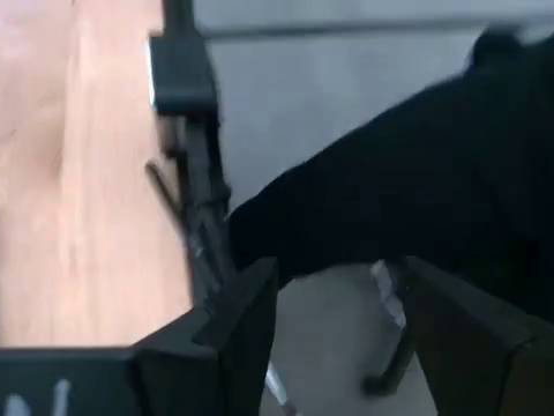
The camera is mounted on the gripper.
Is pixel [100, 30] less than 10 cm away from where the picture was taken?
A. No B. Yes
A
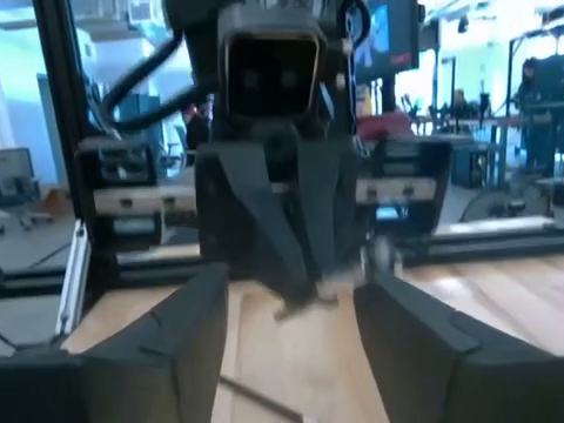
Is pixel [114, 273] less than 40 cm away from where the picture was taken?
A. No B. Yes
A
